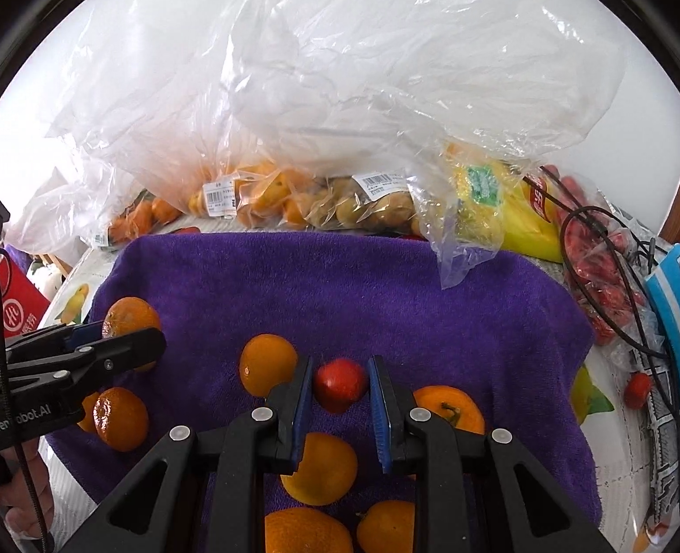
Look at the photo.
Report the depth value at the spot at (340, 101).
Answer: 144 millimeters.
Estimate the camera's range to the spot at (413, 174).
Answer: 138 millimeters.
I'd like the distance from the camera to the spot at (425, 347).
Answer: 148 millimeters.
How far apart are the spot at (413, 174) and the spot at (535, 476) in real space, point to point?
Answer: 144 millimeters.
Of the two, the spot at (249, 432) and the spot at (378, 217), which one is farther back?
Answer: The spot at (378, 217).
